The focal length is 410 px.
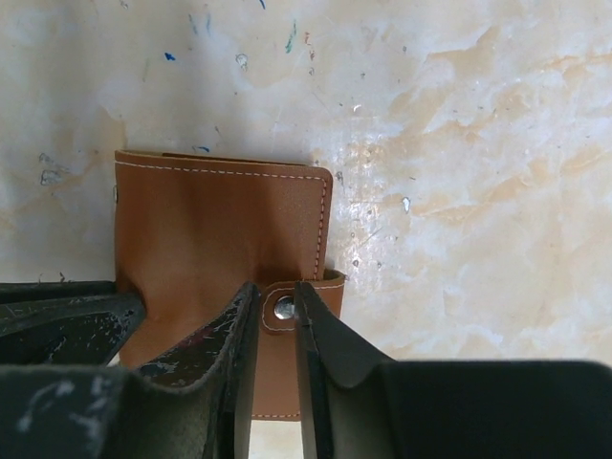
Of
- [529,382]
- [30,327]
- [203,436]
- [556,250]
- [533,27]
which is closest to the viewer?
[529,382]

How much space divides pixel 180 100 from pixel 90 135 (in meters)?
0.036

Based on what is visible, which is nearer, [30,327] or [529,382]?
[529,382]

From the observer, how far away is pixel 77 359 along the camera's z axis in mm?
132

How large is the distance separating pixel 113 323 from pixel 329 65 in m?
0.123

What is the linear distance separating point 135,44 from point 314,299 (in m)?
0.109

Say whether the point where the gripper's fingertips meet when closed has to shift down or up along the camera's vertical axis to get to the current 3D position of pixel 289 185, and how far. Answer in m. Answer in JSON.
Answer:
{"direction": "up", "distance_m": 0.038}

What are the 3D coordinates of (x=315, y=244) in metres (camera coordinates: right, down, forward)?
(0.003, 0.006, 0.161)

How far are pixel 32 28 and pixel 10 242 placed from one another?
8.0cm

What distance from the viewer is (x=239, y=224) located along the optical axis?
0.508 ft

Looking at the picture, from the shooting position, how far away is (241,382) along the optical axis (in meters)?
0.098

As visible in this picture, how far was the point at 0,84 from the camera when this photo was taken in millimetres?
141

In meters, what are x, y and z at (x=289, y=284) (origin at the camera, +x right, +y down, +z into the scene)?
(-0.007, 0.021, 0.161)

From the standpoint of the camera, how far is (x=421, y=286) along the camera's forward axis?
0.599 feet

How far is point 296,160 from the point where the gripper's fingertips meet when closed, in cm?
5.1

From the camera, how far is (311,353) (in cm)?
8.8

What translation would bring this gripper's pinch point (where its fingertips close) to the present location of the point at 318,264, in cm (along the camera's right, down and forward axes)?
(1.5, -0.8, 1.5)

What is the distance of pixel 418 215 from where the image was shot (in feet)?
0.571

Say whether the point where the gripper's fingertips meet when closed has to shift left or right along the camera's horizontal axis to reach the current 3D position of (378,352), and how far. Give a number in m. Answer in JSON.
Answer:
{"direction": "right", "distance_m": 0.025}

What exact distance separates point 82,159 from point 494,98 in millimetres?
161

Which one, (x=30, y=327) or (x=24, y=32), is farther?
(x=24, y=32)

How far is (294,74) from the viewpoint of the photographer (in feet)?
0.504

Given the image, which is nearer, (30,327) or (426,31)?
(30,327)

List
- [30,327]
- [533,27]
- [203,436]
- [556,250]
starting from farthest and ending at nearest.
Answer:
[556,250]
[533,27]
[30,327]
[203,436]

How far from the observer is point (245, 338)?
0.352 feet

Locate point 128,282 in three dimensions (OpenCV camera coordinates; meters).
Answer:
(-0.068, 0.020, 0.156)
